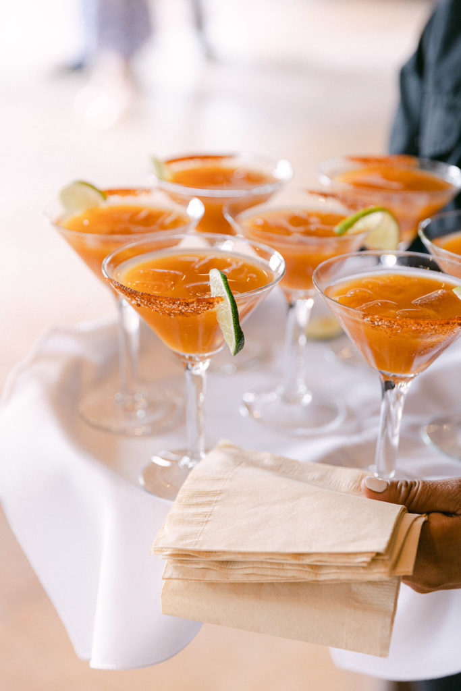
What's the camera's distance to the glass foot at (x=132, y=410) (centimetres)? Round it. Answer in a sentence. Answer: The glass foot at (x=132, y=410) lies at roughly 75 cm from the camera.
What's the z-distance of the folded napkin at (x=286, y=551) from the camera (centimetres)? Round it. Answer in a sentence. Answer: From where the picture was taken, the folded napkin at (x=286, y=551) is about 56 cm away.
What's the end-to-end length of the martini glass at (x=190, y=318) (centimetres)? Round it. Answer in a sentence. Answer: The longest visible dimension of the martini glass at (x=190, y=318) is 16 cm.
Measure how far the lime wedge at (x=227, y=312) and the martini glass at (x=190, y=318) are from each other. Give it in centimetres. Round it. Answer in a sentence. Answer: Measured in 3D, the distance from the lime wedge at (x=227, y=312) to the martini glass at (x=190, y=318) is 3 cm.
